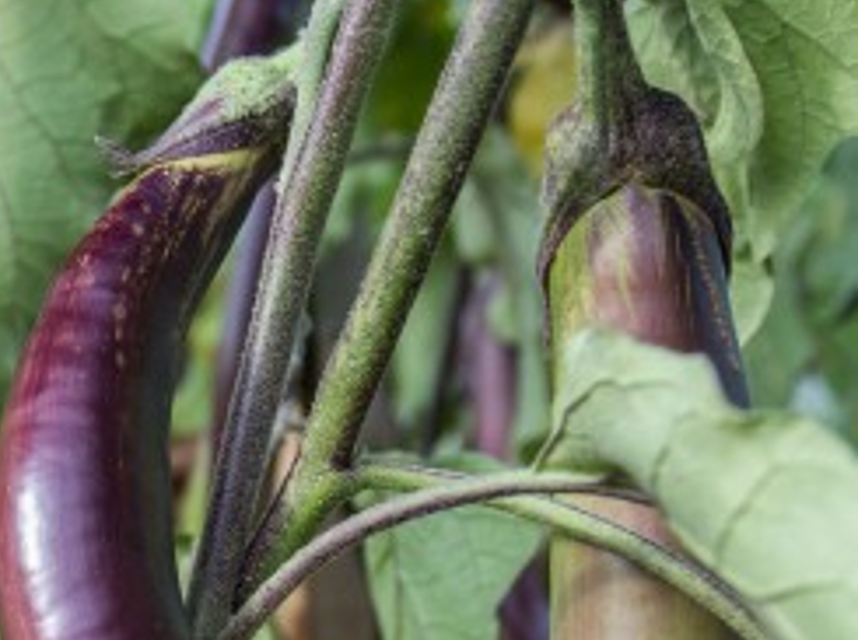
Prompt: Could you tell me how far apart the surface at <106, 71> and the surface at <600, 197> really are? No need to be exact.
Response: About 0.26 m.

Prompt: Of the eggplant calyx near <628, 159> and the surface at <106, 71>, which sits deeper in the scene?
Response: the surface at <106, 71>

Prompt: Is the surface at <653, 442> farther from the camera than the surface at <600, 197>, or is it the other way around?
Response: The more distant is the surface at <600, 197>.

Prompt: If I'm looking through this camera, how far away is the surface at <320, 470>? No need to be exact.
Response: 0.62 m.

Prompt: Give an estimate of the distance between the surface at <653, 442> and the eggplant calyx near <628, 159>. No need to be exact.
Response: The distance is about 0.10 m.

